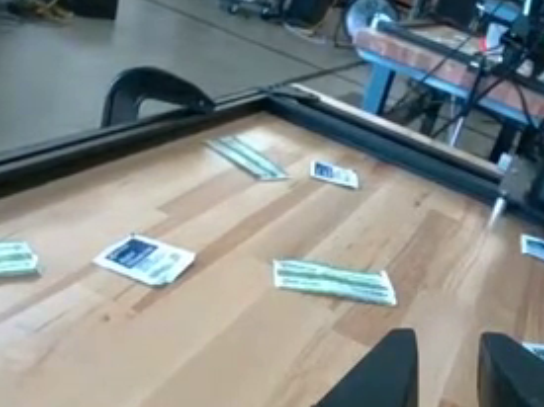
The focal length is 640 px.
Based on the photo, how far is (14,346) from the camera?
1.132ft

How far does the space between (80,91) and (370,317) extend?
343.0 centimetres

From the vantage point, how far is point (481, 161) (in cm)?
81.3

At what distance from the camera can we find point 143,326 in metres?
0.379

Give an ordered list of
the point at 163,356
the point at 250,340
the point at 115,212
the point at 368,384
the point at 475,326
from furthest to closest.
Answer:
the point at 115,212
the point at 475,326
the point at 250,340
the point at 163,356
the point at 368,384

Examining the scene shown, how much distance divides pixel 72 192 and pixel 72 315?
0.153 metres

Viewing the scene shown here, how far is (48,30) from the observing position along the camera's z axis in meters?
4.446

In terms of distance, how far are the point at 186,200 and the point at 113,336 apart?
188 mm

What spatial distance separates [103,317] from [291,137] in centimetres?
43.1

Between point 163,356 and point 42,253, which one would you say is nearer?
point 163,356

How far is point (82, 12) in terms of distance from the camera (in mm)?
4783

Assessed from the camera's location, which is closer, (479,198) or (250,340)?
(250,340)

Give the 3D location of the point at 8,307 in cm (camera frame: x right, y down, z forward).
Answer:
(-13.8, 5.7, 37.4)

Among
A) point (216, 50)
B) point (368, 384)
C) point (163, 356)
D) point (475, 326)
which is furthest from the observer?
point (216, 50)

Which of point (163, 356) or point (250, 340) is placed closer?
point (163, 356)

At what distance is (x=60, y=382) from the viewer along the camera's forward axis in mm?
328

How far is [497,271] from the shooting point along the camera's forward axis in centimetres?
56.3

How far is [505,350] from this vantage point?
91 mm

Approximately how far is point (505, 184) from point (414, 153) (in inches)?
4.69

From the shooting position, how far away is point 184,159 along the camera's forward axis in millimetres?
617

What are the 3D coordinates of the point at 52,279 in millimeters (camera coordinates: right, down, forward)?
(-125, 46, 405)

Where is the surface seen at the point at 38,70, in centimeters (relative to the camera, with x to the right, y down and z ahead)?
(-121.7, -70.5, 381.5)

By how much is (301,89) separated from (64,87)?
117.71 inches
